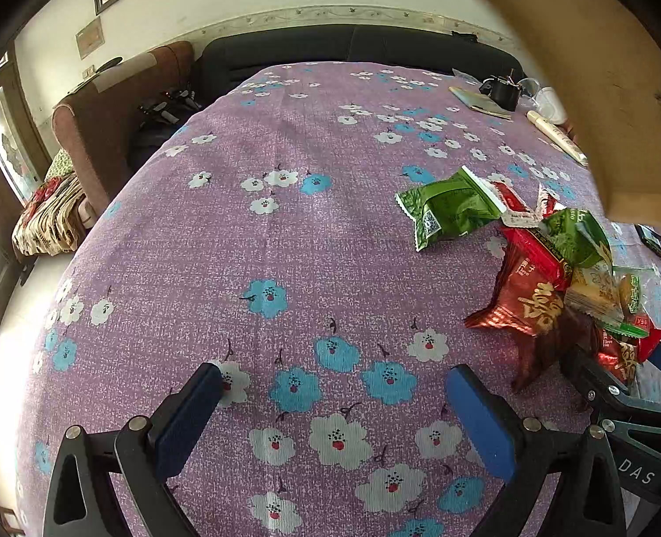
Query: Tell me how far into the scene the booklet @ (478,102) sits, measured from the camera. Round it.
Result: ~14 inches
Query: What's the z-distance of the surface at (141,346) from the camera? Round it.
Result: ~4 inches
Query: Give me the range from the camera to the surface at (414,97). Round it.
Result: ~13 inches
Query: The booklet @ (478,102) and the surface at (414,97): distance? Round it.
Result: ~5 inches
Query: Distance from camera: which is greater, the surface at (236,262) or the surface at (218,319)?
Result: the surface at (236,262)
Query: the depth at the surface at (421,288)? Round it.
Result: ~5 inches
